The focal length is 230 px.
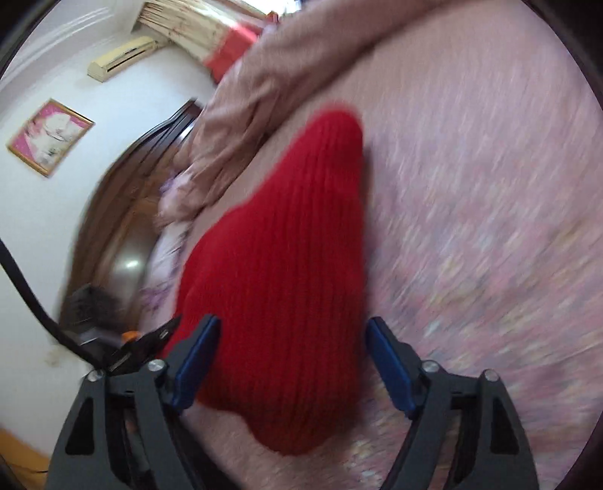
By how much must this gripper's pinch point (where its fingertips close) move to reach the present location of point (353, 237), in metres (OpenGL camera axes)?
(0.036, 0.048, -0.001)

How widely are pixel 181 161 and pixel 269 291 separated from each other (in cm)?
126.9

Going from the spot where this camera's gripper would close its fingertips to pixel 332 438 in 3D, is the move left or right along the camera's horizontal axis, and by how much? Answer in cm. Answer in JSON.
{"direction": "right", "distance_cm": 2.2}

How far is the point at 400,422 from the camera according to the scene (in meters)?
0.075

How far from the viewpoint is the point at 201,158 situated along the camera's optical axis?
1.865 ft

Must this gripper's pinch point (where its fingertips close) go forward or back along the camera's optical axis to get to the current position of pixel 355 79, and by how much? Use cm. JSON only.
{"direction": "forward", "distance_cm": 15.7}

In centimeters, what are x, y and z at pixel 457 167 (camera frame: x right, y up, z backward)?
(10.4, 5.5, -10.7)

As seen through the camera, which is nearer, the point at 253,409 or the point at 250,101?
the point at 253,409

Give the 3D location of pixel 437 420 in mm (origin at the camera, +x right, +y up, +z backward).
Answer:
(41, -45, -42)

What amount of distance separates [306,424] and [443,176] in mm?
158

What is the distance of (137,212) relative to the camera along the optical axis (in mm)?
1144

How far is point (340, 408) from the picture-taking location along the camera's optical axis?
0.089 m

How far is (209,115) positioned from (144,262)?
0.953m

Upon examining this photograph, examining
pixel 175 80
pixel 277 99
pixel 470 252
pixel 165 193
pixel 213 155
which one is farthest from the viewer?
pixel 175 80

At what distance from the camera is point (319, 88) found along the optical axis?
37.7 cm

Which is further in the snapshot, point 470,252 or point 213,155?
point 213,155

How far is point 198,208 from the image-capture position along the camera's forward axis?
0.787 meters

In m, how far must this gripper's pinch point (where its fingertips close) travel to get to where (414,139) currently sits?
0.162

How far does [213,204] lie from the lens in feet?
2.176

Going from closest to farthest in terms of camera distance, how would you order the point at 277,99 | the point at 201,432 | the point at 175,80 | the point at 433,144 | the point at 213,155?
the point at 433,144 → the point at 201,432 → the point at 277,99 → the point at 213,155 → the point at 175,80

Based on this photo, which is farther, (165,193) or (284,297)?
(165,193)

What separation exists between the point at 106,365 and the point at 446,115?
37.6 centimetres

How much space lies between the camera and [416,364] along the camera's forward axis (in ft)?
0.226

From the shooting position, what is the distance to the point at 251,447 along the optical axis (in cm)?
13.7

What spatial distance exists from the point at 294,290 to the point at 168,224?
1.120 metres

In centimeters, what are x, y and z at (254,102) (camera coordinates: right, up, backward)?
(-7.4, 32.2, -39.8)

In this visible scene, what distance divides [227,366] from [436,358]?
0.314ft
